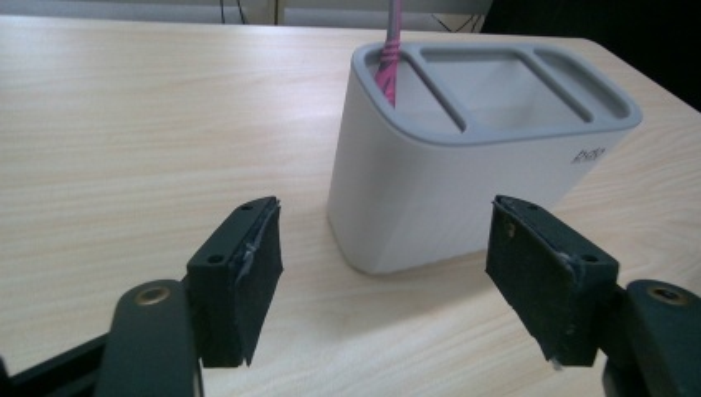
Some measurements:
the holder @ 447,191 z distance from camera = 16.2 cm.
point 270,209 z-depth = 9.5 cm.
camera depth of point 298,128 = 30.2 cm.
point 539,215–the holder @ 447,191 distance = 7.6 cm.
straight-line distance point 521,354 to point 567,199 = 16.2 cm.
